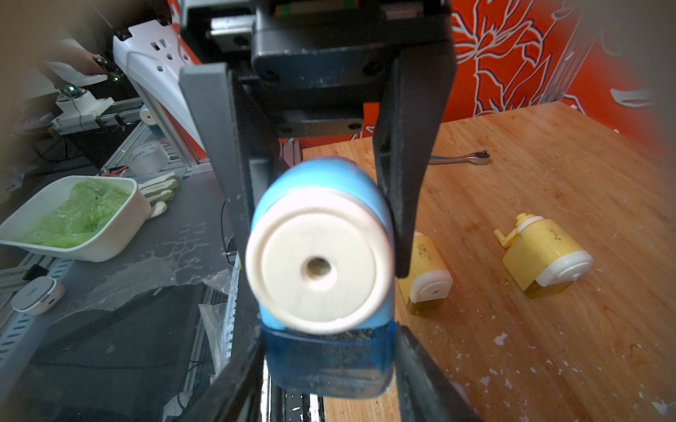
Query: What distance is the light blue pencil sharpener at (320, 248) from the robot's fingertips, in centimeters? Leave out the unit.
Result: 4.5
